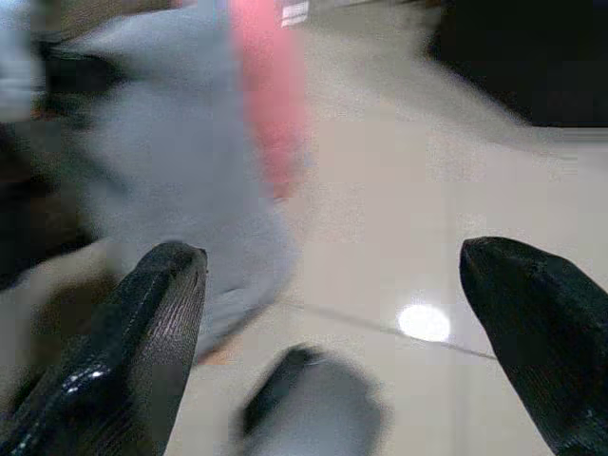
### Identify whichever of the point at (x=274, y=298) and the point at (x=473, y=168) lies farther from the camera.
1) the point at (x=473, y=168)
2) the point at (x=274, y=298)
1)

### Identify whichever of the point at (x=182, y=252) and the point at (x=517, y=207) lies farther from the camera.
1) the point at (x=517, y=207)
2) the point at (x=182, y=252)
1)

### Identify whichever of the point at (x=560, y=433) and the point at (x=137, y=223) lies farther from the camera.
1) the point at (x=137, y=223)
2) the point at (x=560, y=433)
1)

